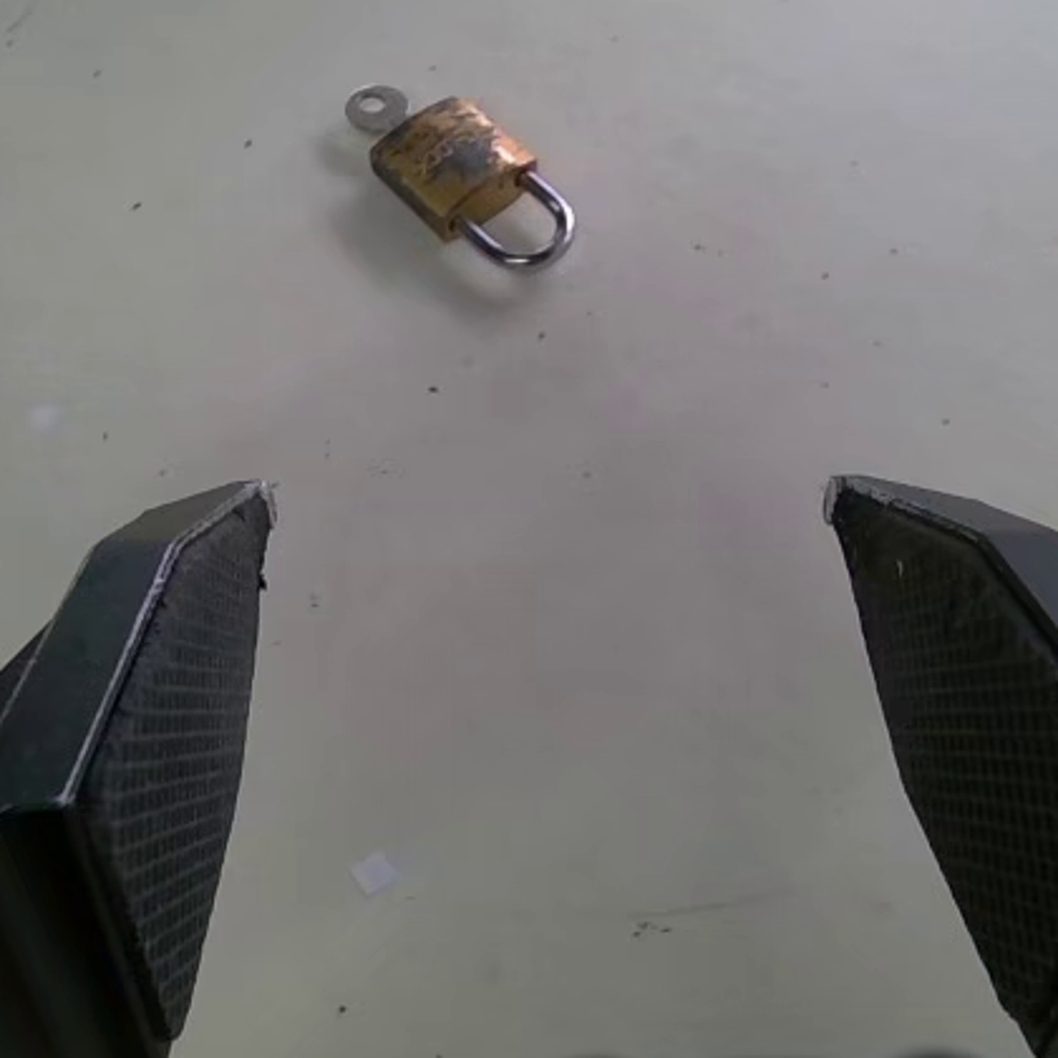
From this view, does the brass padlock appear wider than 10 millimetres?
yes

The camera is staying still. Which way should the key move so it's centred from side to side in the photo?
right

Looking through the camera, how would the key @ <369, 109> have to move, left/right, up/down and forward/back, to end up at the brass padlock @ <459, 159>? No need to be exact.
18 millimetres to the right, 16 millimetres down and 19 millimetres back

